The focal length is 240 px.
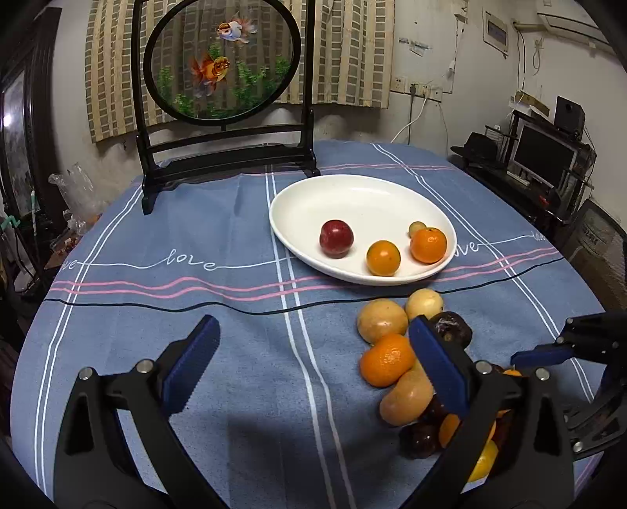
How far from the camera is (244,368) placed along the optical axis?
17.5 cm

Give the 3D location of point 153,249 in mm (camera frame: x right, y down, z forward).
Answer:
(-225, 1, 285)

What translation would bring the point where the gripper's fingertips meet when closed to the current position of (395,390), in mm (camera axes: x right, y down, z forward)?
(57, 63, 8)

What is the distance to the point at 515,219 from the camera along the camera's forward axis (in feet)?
1.24

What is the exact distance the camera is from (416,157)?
0.57 metres

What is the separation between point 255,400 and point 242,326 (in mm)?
69

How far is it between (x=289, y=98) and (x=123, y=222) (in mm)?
854

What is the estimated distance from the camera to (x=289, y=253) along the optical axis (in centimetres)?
28.7

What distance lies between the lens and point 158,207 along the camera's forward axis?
375 millimetres

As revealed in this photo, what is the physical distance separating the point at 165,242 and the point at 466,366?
14.11 inches

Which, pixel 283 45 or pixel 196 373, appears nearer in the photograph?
pixel 196 373

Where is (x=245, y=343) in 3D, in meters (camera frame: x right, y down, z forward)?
(-0.059, 0.082, 0.192)

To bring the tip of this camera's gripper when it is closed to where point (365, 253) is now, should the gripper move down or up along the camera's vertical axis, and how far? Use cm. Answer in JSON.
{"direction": "up", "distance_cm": 2.9}

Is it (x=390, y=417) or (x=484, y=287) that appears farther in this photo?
(x=484, y=287)

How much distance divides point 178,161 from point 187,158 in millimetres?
20

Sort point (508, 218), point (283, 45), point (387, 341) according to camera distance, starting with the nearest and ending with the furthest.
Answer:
1. point (387, 341)
2. point (283, 45)
3. point (508, 218)

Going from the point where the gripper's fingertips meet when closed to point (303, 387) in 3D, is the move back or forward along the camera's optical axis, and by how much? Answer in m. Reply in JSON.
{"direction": "forward", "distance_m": 0.030}

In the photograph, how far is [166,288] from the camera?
0.23m

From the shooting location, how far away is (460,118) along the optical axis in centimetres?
108.9

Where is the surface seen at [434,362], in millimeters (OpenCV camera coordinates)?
(49, 46, 82)

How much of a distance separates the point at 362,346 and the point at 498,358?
14.8cm

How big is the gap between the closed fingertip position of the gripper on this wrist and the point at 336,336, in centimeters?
9.2

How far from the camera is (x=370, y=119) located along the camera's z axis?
105.7 cm

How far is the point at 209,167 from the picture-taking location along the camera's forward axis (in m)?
0.44

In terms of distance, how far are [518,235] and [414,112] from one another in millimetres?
1021

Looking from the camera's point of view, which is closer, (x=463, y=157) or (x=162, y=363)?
(x=162, y=363)

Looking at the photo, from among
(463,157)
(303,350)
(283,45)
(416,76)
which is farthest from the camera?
(463,157)
